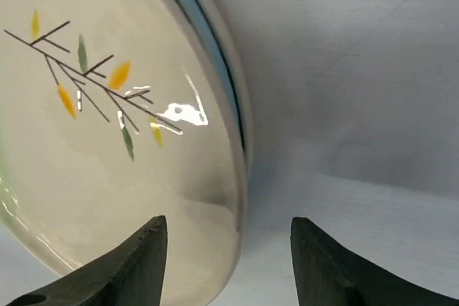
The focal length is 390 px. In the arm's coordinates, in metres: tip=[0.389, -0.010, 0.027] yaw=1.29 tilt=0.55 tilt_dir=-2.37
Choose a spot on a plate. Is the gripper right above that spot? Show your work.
Plate: at (74, 93)
Spot straight below the gripper: (245, 203)
Gap right in the image ~ -0.092 m
Gap up in the image ~ 0.030 m
Image right, in the arm's axes = (cos(yaw), sin(yaw)) = (cos(1.29), sin(1.29)) = (0.277, 0.961)
Image up, in the arm's axes = (-sin(yaw), cos(yaw)) = (-0.961, 0.277)
Move = gap right * image right + gap up * image up = -0.092 * (0.277, 0.961) + 0.030 * (-0.961, 0.277) = (-0.054, -0.080) m
New position = tip + move = (0.389, -0.010) + (-0.054, -0.080) = (0.335, -0.090) m
Length of the move = sqrt((-0.054)**2 + (-0.080)**2) = 0.097 m
Lined up (within 0.02 m)? 0.097 >= 0.02, so no
